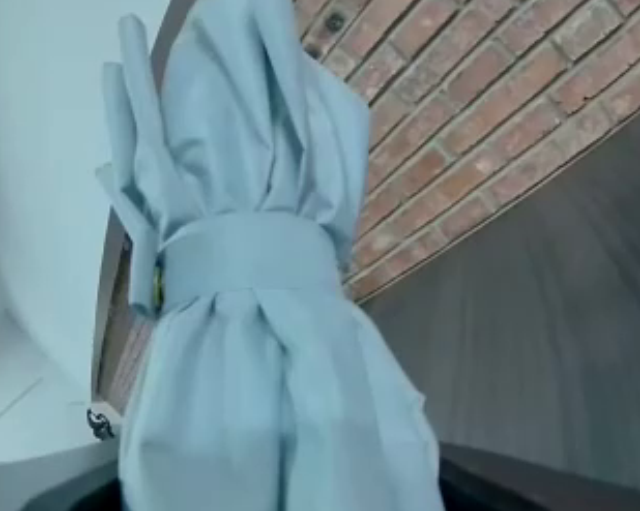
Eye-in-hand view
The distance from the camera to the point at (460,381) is 31.4 centimeters.
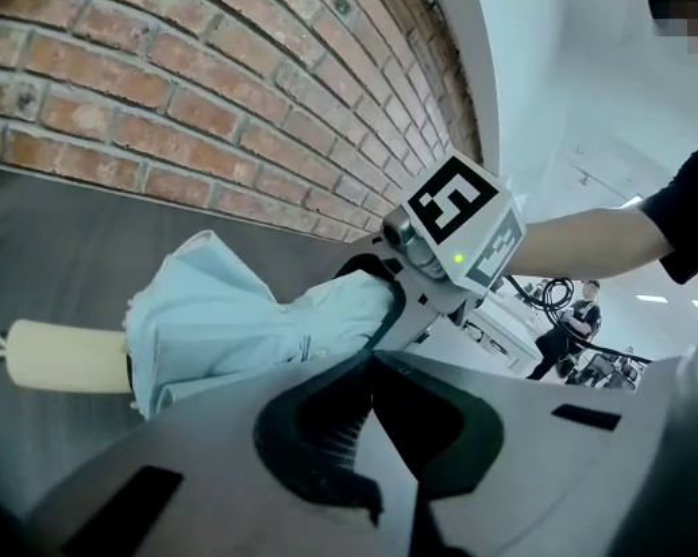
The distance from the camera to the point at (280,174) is 36.5 centimeters.
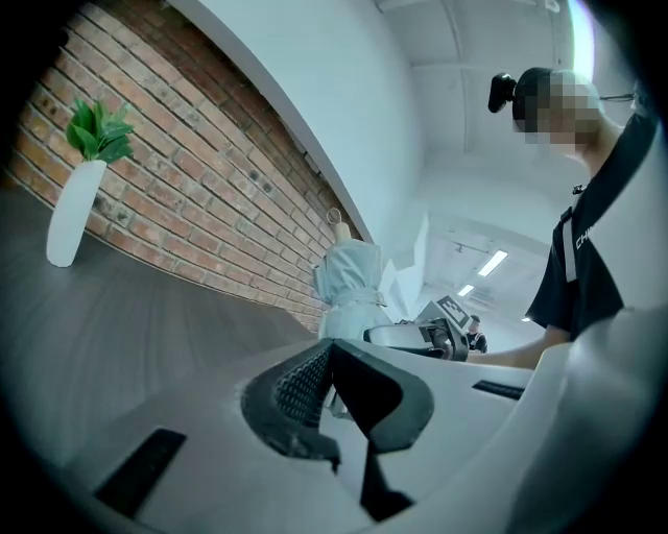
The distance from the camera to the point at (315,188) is 75.2 centimeters.
